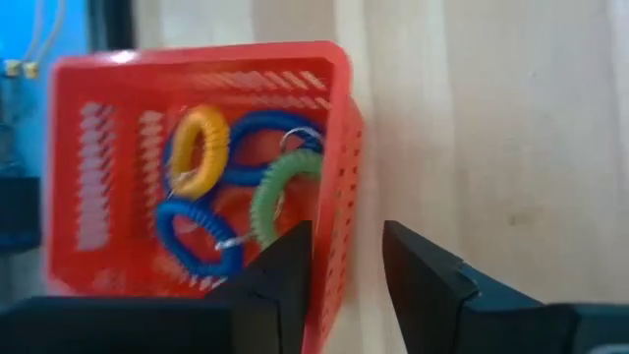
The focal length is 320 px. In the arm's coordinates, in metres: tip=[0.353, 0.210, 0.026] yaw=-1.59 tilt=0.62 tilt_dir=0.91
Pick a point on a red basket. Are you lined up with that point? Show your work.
Red basket: pixel (117, 147)
Going straight down, the gripper lands at: (346, 235)
Gap right in the image ≈ -0.135 m
Gap up in the image ≈ 0.037 m
Image right, in the arm's axes = (cos(yaw), sin(yaw)) = (cos(-1.59), sin(-1.59)) = (-0.019, -1.000)
Image up, in the arm's axes = (-sin(yaw), cos(yaw)) = (1.000, -0.019)
Move = gap right * image right + gap up * image up = -0.135 * (-0.019, -1.000) + 0.037 * (1.000, -0.019) = (0.040, 0.134) m
Goal = tip + move = (0.353, 0.210) + (0.040, 0.134) = (0.393, 0.344) m
Distance to move = sqrt(0.040^2 + 0.134^2) = 0.140 m
Lined up (within 0.02 m)? 0.140 >= 0.02, so no
